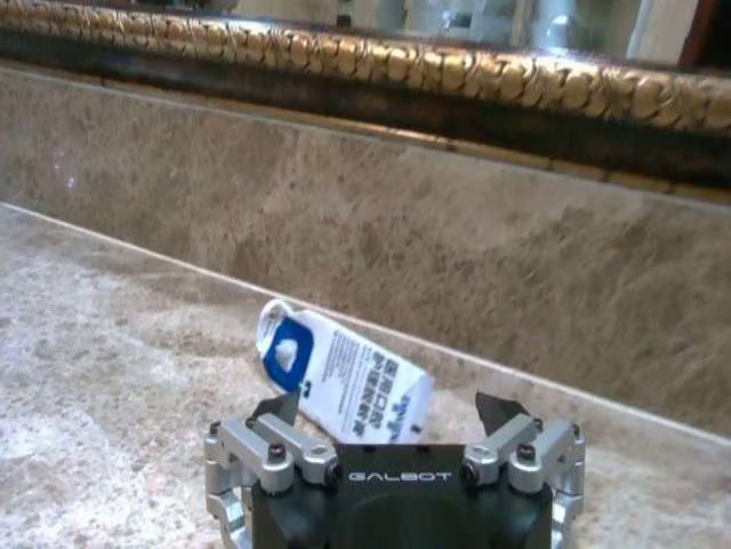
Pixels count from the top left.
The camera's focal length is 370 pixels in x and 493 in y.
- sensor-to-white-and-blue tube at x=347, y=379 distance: 230 mm
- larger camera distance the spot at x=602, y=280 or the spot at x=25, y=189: the spot at x=25, y=189
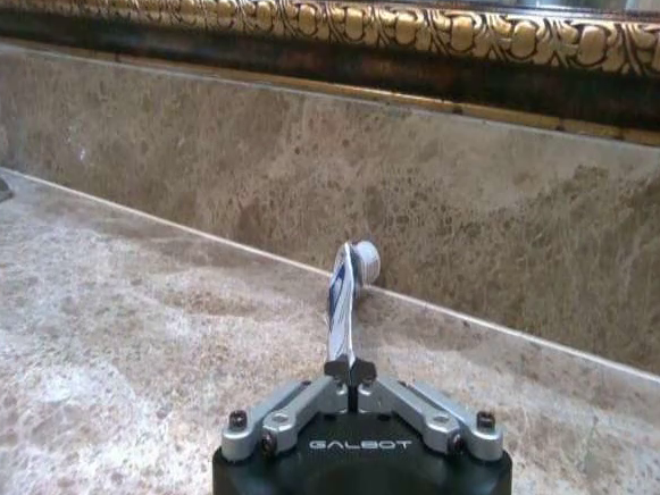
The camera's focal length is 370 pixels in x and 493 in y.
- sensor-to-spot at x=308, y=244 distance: 353 mm
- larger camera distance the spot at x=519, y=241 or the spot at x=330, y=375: the spot at x=519, y=241
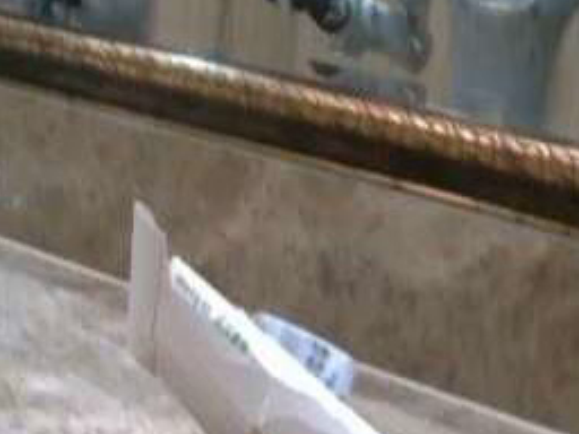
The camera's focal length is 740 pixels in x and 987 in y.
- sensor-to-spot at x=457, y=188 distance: 603 mm
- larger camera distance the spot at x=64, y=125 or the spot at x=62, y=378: the spot at x=64, y=125
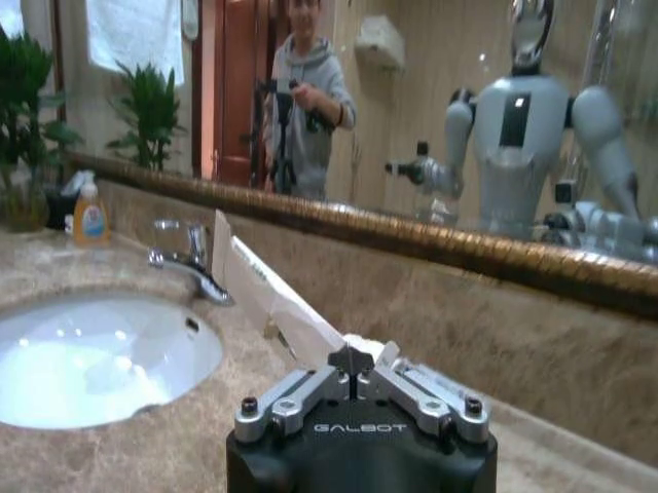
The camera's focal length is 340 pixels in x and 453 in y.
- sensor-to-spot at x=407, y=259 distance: 536 mm
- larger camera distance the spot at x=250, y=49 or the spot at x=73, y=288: the spot at x=250, y=49
